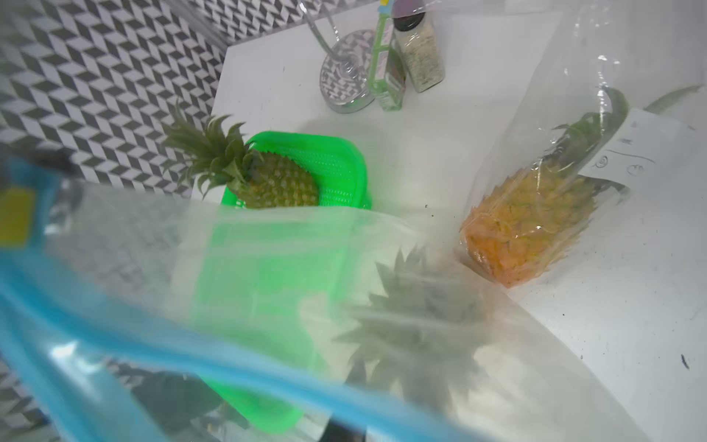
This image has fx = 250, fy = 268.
**Question:** If the gripper were lined up over the orange pineapple located at (536, 214) but meant to reach the green bottle located at (389, 73), which way should it shift in the image, left or right?
**Answer:** left

**Question:** In a pixel editor, which arrow, right or left, would you hold to drag a marker placed on the orange pineapple located at (536, 214) over to the spice jar located at (419, 57)?
**Answer:** left

**Question:** If the orange pineapple located at (536, 214) were picked up and set down right beside the green bottle located at (389, 73), would it have moved mostly toward the camera or away from the camera?
**Answer:** away from the camera

**Question:** If a wipe transition reveals the image starting from the left edge, is the gripper revealed before or after the spice jar located at (419, 57)?
**Answer:** before

**Question:** Would the orange pineapple located at (536, 214) lead if the green bottle located at (389, 73) and the orange pineapple located at (536, 214) got reeled in toward the camera together?
**Answer:** yes

